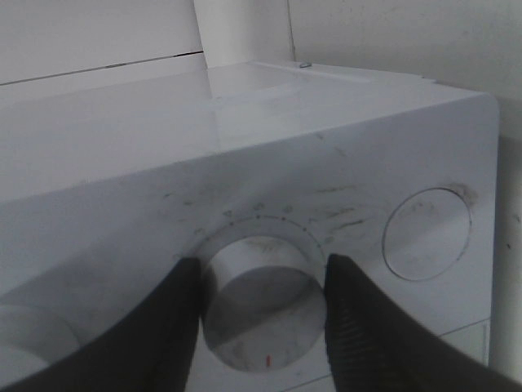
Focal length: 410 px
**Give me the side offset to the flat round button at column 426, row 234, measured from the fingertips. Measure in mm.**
right 59 millimeters

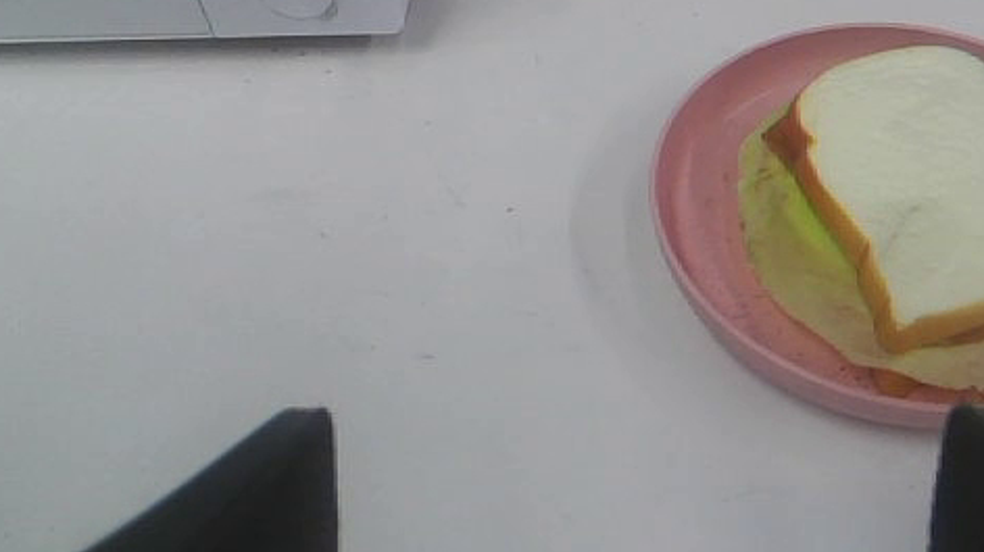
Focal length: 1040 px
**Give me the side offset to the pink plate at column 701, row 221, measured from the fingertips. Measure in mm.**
right 35 millimeters

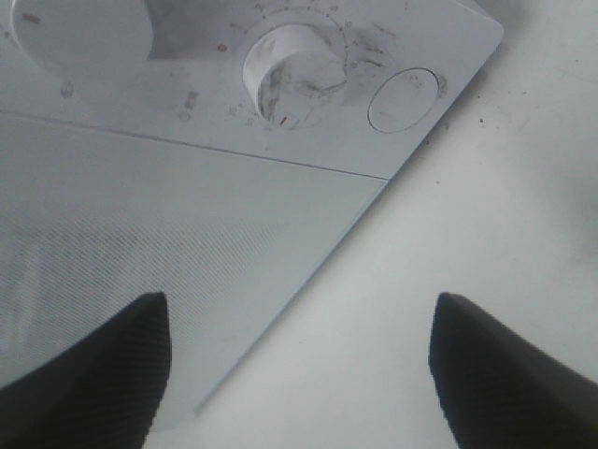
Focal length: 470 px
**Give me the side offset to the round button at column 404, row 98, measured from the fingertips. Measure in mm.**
right 51 millimeters

